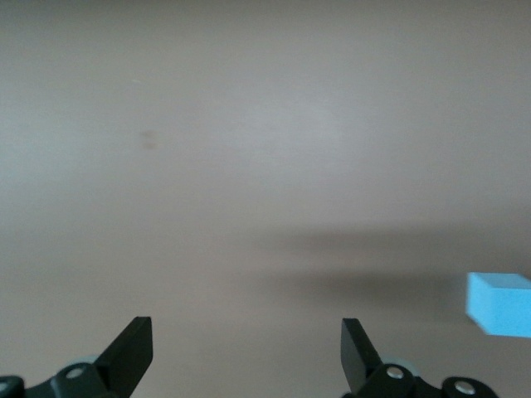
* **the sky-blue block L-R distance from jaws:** right by 28.8 cm
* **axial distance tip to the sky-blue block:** 21.5 cm
